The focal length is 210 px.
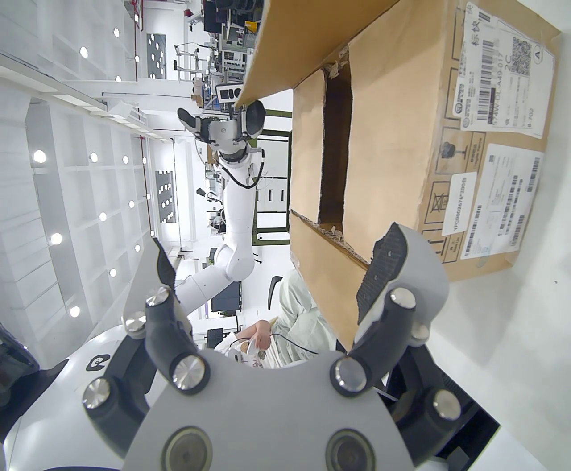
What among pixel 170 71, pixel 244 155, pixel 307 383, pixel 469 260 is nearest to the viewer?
pixel 307 383

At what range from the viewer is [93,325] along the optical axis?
4.550 metres

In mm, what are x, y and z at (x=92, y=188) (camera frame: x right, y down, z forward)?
(-4292, -883, 4769)

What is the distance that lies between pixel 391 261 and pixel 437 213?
0.113 m

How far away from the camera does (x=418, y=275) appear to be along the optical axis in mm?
75

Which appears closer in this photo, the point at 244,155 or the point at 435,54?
the point at 435,54

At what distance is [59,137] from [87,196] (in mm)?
1313

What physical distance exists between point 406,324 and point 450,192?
0.469 ft

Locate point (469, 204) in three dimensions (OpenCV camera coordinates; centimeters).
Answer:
(15.8, -1.8, 16.5)

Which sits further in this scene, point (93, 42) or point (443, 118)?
point (93, 42)

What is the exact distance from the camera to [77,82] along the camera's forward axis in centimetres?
395.9

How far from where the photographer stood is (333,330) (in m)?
0.298

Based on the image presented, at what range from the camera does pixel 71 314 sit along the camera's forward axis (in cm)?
411.1

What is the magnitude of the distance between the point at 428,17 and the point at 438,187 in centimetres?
11.5

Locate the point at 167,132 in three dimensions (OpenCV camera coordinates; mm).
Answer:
(-3285, -2837, 6266)

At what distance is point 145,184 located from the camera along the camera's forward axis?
6.603m

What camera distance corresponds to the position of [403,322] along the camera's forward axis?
0.065m

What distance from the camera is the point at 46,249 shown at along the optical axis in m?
3.807

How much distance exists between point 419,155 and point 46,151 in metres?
5.962

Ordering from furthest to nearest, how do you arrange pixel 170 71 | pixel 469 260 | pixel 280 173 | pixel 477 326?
pixel 170 71, pixel 280 173, pixel 477 326, pixel 469 260

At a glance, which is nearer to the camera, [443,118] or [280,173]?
[443,118]

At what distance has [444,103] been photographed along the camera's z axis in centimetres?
13.3

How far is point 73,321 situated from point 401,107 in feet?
20.343
